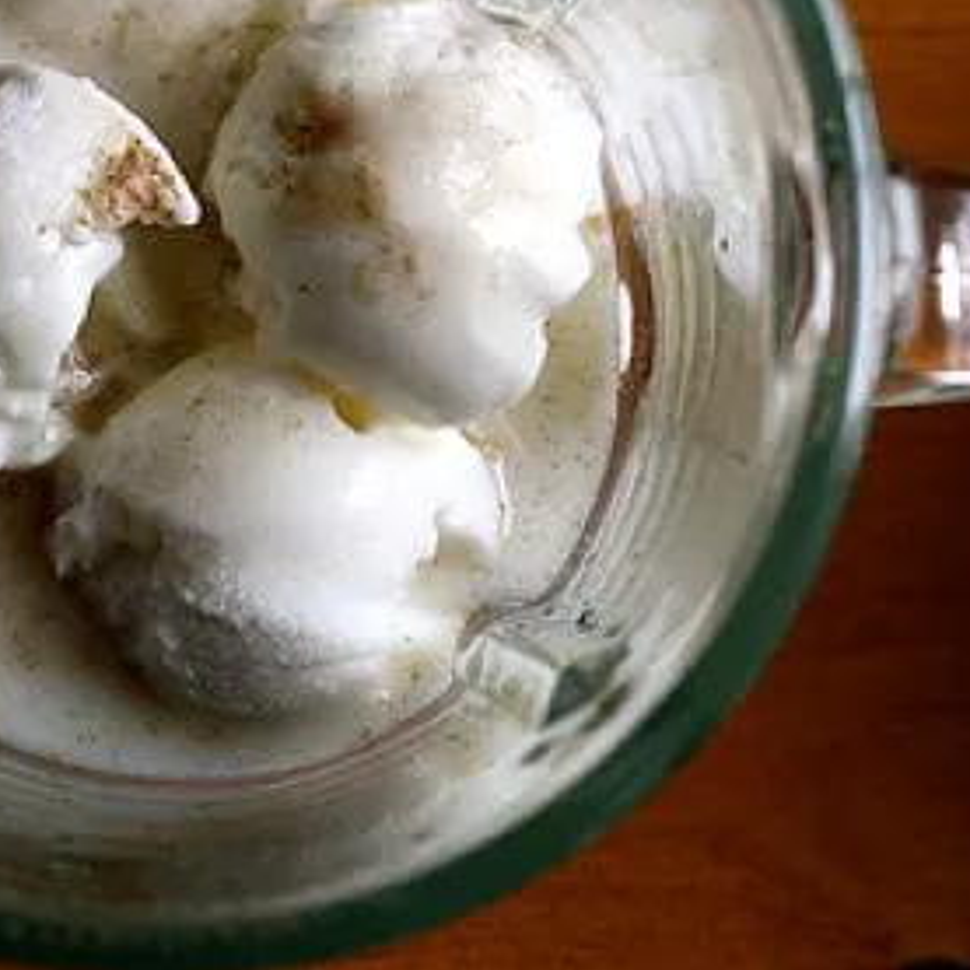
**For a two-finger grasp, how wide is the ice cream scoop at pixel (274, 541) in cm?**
5 centimeters

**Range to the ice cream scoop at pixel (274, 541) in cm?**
46 centimeters

